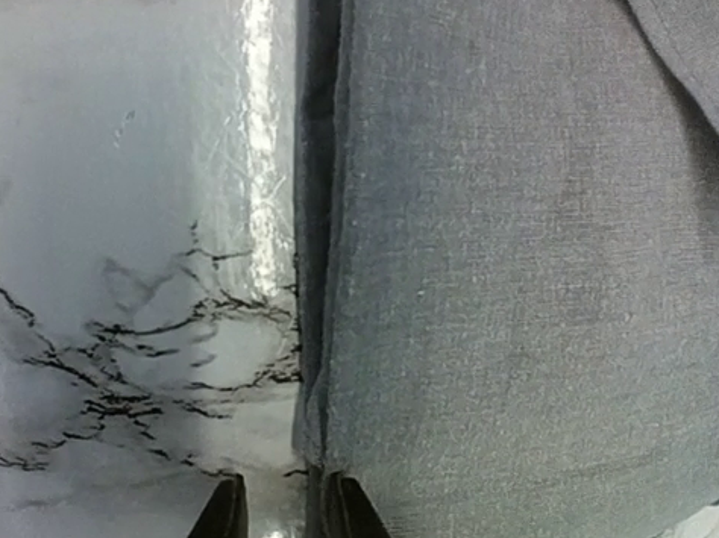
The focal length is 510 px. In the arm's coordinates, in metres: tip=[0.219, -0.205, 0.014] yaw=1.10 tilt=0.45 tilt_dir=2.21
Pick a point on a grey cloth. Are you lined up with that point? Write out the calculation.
Grey cloth: pixel (528, 126)
Where the gripper would land: (281, 484)
Offset right in the image ≈ 0.056 m
Offset up in the image ≈ 0.076 m
Image right, in the arm's axes = (cos(yaw), sin(yaw)) = (cos(1.10), sin(1.10)) = (0.454, 0.891)
Image up, in the arm's axes = (-sin(yaw), cos(yaw)) = (-0.891, 0.454)
Move = offset right · image right + offset up · image up = 0.056 · (0.454, 0.891) + 0.076 · (-0.891, 0.454) = (-0.042, 0.084) m
Target = tip + move = (0.219, -0.205) + (-0.042, 0.084) = (0.177, -0.121) m
Distance to move = √((-0.042)² + 0.084²) = 0.094 m
Lined up (within 0.02 m)? 0.094 ≥ 0.02, so no
